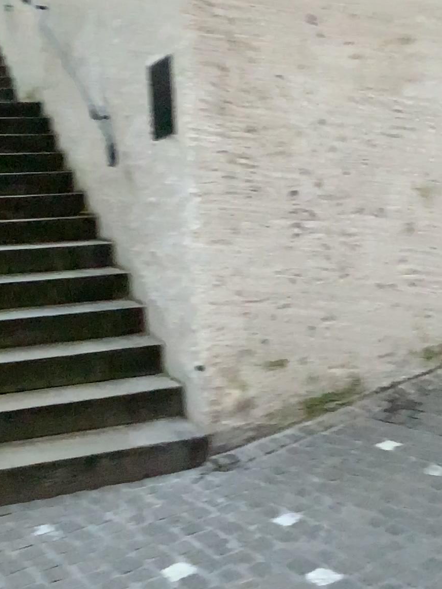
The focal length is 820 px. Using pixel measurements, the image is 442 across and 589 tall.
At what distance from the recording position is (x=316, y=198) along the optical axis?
165 inches

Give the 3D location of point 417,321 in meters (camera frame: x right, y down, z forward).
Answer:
(1.11, 0.16, 4.64)

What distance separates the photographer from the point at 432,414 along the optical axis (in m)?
4.13

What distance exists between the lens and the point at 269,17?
4.01 meters

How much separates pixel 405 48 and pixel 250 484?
8.56ft

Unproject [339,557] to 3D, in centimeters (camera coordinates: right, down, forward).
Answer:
(41, 91, 283)

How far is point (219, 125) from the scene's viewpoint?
383cm

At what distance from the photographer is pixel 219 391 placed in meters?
3.84

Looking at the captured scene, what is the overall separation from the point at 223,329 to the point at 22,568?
4.76ft

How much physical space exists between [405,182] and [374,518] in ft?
7.04

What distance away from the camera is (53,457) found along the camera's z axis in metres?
3.59

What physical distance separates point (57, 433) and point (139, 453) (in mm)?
391

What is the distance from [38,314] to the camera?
458 cm

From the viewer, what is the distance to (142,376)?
4.25 metres

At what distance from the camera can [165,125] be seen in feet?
13.7

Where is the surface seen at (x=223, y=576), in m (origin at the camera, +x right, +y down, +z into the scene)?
(0.01, 0.95, 2.75)

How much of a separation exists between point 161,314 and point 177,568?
1.87 meters
